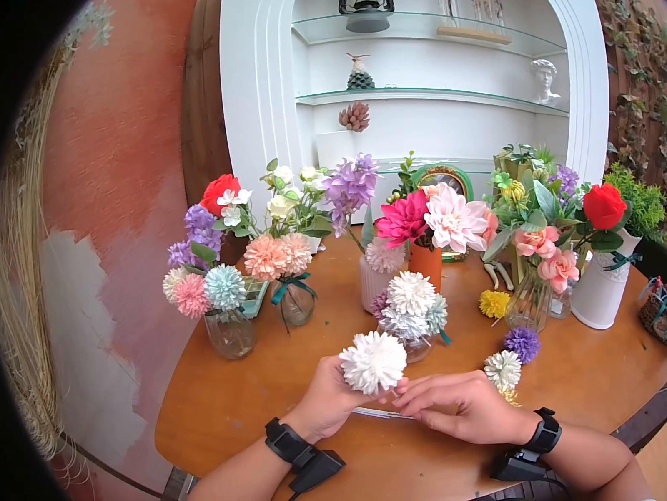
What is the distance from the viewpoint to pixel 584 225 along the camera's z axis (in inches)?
8.54

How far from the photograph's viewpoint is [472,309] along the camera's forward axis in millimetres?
438

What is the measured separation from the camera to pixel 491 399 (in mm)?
180

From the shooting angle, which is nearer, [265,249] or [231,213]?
[231,213]

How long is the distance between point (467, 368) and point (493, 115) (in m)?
0.705

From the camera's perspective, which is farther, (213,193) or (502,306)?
(502,306)

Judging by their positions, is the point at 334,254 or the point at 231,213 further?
the point at 334,254

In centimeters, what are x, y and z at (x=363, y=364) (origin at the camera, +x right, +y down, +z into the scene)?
(2.4, 10.2, 21.2)

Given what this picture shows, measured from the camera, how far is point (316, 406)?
0.774ft

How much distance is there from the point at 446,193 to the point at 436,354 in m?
0.250

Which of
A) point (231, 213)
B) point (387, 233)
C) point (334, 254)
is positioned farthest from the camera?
point (334, 254)

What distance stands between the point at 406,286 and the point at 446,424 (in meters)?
0.181

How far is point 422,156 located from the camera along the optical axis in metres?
0.653

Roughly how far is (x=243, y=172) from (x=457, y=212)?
0.507 m

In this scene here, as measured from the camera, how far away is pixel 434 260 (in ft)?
1.357

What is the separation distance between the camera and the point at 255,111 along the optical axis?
523mm

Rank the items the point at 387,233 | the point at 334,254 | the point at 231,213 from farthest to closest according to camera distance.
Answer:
the point at 334,254, the point at 387,233, the point at 231,213

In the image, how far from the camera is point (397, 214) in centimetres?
37.8

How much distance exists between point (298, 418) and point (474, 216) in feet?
1.111

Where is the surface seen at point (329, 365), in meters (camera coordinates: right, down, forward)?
(-0.007, 0.125, 0.261)

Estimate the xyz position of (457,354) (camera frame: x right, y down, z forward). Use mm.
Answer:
(195, 168, 351)

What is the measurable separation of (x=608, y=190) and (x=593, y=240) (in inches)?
3.15

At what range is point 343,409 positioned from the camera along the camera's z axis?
228 millimetres
